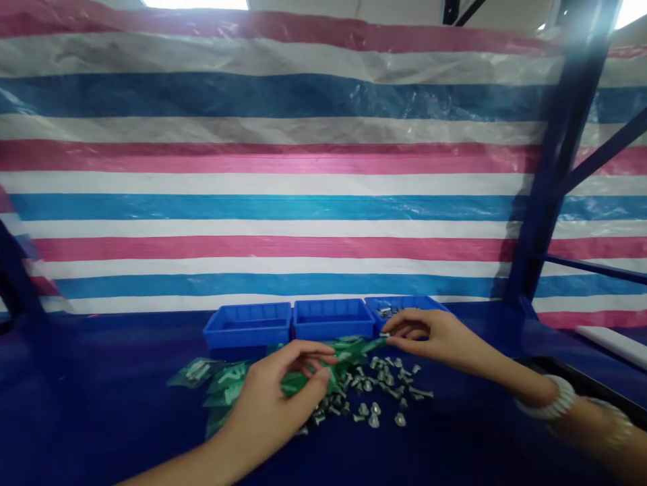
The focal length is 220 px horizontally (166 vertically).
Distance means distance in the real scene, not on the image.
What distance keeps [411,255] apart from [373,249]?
0.093 m

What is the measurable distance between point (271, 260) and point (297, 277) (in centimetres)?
8.7

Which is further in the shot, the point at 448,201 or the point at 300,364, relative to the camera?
the point at 448,201

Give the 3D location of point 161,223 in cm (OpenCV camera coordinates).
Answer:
(-38.6, -6.1, 49.1)

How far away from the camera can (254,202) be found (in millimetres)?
472

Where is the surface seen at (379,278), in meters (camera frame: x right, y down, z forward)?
(0.142, 0.120, 0.567)

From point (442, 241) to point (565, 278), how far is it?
36.4 centimetres

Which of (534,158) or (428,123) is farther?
(534,158)

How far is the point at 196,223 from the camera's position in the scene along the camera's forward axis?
0.500 meters

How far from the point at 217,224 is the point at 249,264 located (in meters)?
0.151

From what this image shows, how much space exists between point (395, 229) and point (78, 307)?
81.9cm

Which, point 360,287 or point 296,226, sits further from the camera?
point 360,287

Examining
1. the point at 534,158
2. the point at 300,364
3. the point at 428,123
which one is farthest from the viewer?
the point at 534,158

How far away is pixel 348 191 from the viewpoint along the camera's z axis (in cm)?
48.2

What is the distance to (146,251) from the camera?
0.505 meters

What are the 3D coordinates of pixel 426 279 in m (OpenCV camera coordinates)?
(0.264, 0.124, 0.575)

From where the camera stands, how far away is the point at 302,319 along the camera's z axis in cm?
46.1

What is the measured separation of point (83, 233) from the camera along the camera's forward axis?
472 millimetres

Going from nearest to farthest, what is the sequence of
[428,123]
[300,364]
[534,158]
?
[300,364], [428,123], [534,158]

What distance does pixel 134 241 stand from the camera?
19.40 inches

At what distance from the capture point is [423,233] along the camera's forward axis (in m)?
0.525

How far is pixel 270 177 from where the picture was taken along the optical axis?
1.496 feet

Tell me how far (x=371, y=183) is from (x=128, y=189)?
0.528 m
